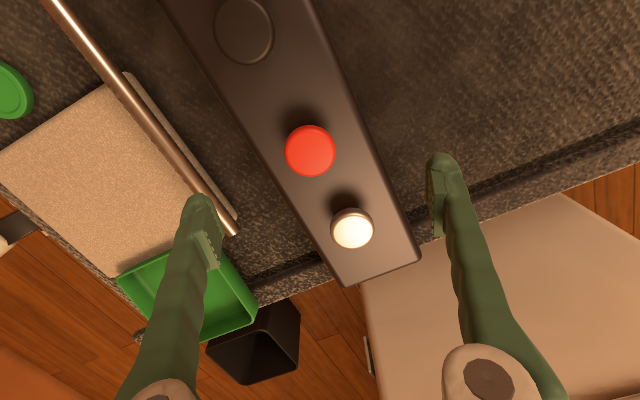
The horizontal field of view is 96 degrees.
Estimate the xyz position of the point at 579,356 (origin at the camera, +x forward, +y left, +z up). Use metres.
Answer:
(0.527, -0.471, -0.284)

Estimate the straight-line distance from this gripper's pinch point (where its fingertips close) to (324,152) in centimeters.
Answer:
7.7

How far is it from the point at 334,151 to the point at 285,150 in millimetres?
41

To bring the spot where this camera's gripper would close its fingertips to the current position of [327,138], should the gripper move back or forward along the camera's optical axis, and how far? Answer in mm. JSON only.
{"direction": "forward", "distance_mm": 62}

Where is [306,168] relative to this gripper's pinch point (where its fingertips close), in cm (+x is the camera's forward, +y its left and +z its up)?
(7.3, 1.1, 2.5)

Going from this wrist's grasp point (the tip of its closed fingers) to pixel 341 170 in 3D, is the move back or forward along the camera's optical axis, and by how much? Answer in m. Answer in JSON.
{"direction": "forward", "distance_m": 0.107}

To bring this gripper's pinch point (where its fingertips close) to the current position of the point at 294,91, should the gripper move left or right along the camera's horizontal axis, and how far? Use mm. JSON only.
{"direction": "left", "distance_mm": 21}

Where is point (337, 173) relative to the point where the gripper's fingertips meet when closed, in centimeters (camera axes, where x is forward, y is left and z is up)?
(10.8, -1.8, 2.4)

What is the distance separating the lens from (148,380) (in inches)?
3.07

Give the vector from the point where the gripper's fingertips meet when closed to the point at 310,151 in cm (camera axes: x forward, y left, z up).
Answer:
(6.6, 0.7, 3.9)

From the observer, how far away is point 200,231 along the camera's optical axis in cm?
14.1

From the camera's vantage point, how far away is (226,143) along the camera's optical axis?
1.002ft

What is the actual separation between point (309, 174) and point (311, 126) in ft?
0.13

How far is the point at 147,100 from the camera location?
0.27m

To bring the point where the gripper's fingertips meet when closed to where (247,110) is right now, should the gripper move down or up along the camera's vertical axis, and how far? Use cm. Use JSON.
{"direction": "up", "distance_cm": 7.7}

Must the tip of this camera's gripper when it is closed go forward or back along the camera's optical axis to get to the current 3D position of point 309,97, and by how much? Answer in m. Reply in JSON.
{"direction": "forward", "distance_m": 0.074}

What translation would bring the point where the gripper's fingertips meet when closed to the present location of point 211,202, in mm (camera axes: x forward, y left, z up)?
(-7, 63, -4)

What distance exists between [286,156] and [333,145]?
41 mm

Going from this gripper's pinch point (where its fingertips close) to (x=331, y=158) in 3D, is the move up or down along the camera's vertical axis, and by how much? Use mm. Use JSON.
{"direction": "up", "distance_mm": 33}

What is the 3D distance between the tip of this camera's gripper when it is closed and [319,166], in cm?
7.7
